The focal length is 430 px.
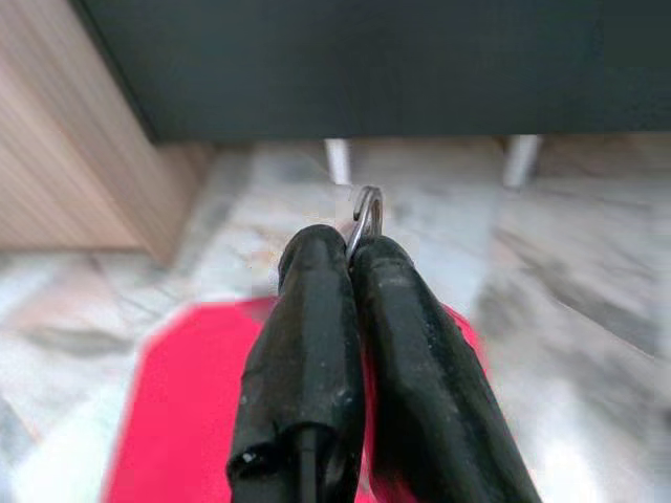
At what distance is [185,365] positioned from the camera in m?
0.316

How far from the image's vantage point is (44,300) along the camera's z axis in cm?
92.6

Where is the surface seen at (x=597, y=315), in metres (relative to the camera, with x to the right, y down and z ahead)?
(0.487, 0.129, 0.775)

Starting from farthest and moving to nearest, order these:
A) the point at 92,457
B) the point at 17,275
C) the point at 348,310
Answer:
the point at 17,275 → the point at 92,457 → the point at 348,310

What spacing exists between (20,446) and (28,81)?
24.38 inches

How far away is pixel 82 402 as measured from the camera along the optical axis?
2.563 ft

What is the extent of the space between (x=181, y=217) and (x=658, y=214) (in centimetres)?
104.3

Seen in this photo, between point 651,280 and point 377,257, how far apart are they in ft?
3.108

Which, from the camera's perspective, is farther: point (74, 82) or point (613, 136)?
point (613, 136)

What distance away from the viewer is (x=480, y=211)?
0.934 m

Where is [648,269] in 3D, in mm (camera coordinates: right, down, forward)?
(615, 46, 818)

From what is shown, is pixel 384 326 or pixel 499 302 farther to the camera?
pixel 499 302

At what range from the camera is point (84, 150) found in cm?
69.2

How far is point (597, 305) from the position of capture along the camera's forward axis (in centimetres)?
78.7

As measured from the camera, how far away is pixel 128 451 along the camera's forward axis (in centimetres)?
28.8

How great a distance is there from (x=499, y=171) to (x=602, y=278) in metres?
0.329

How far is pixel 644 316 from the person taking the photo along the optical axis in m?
0.767
